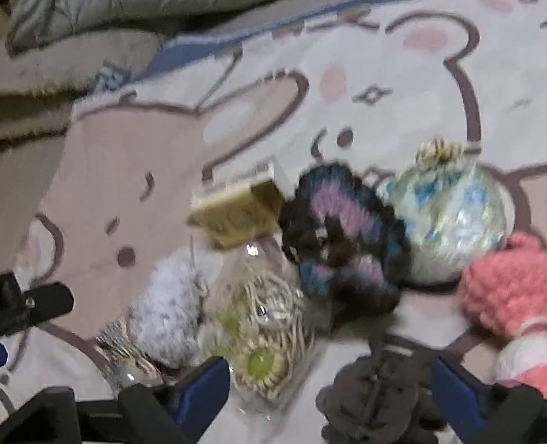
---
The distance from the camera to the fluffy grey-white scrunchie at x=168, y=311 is 29 centimetres.
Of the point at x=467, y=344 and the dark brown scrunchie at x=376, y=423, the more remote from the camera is the point at x=467, y=344.
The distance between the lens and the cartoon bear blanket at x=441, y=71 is 36 centimetres.
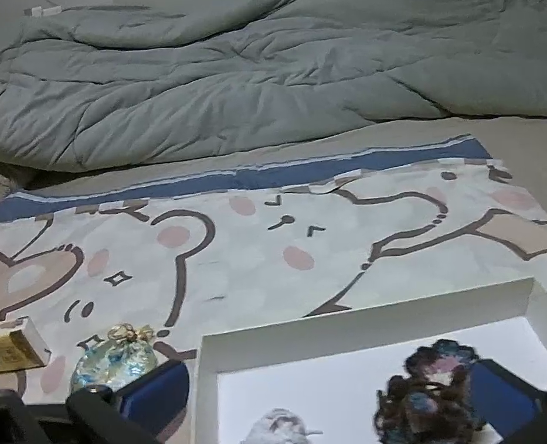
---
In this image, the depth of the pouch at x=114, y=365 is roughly 36 centimetres.
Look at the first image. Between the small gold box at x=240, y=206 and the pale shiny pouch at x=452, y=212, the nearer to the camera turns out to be the pale shiny pouch.
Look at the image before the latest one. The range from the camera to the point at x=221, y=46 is 54 centimetres.
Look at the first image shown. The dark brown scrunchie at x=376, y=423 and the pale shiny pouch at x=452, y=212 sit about 13 centimetres from each other.
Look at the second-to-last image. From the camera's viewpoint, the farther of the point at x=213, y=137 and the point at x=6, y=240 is the point at x=6, y=240.
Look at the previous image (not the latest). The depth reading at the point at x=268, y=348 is 25 centimetres.
